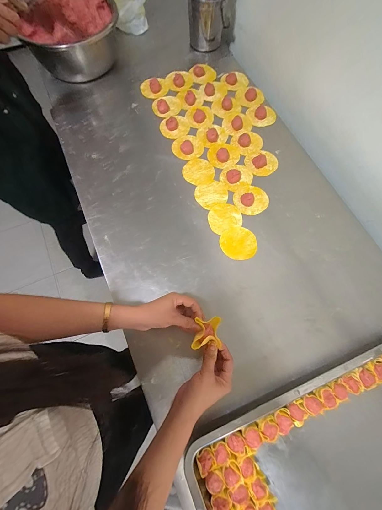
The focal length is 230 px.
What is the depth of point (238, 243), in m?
0.548
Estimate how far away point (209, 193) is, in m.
0.594
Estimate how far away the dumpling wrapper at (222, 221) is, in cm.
57.5
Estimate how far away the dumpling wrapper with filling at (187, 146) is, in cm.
64.3
